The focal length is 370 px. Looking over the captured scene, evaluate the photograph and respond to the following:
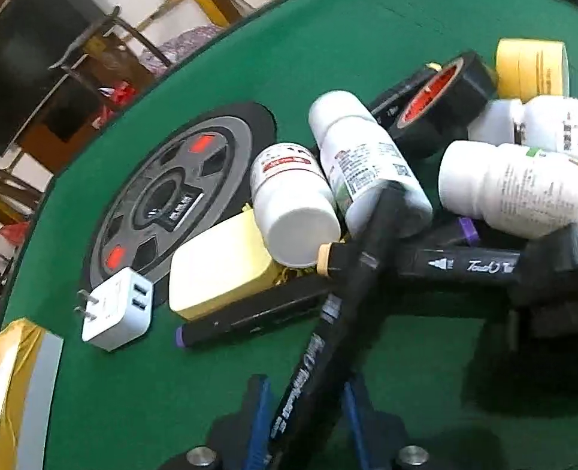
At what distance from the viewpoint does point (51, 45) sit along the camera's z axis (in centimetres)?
161.1

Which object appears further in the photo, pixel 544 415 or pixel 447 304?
pixel 447 304

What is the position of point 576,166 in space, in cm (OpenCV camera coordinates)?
(9.2, -2.6, 9.2)

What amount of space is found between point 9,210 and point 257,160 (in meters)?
3.06

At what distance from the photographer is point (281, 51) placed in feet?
1.22

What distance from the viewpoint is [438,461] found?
65mm

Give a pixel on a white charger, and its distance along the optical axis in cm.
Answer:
[117,309], 19.8 cm

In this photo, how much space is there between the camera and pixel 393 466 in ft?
0.22

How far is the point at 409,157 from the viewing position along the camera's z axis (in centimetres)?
15.4

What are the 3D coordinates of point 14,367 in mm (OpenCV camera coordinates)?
(-215, 92, 212)

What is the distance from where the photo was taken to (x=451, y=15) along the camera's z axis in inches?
9.99

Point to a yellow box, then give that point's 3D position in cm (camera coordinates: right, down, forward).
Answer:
(224,273), at (-3.0, 1.8, 16.9)

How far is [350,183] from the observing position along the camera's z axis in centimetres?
14.0

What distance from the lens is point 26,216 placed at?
2417 millimetres

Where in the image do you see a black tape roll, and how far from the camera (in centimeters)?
(440, 101), 13.3 centimeters

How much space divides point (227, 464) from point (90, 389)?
194 mm

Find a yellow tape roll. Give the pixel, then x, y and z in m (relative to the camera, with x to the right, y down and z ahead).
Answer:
(530, 65), at (0.104, -0.080, 0.125)

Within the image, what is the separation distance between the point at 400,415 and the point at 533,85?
0.484 ft

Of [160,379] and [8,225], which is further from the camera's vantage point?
[8,225]

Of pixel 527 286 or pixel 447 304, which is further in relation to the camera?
pixel 447 304

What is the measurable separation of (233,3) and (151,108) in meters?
1.70
